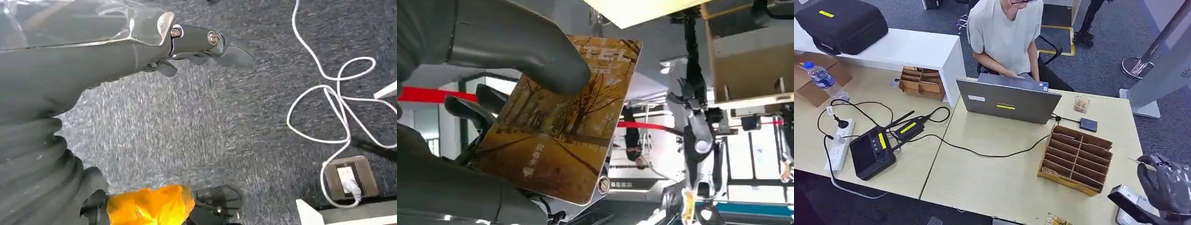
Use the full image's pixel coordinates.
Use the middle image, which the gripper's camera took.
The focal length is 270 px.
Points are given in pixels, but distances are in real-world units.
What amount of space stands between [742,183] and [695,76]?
708.7 cm

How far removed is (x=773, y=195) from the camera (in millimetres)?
7234

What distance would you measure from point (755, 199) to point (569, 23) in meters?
8.129

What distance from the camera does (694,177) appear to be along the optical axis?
1798mm

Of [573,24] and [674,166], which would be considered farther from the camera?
[674,166]

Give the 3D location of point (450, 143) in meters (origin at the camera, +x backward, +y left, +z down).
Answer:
(-3.654, 2.047, 0.440)

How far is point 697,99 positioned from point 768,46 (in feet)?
4.495

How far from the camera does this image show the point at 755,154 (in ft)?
24.838

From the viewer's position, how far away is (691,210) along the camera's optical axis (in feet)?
6.532

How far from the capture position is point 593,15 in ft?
6.782

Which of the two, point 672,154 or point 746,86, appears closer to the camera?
point 746,86

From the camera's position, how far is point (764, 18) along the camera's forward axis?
3.178ft

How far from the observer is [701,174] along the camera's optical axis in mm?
1739

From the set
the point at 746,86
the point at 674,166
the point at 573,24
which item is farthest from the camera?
the point at 674,166

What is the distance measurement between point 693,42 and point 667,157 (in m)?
5.649

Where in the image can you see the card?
[561, 119]

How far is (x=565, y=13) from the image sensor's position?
1473mm

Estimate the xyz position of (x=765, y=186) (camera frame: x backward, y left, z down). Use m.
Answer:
(-7.366, -4.679, 2.066)
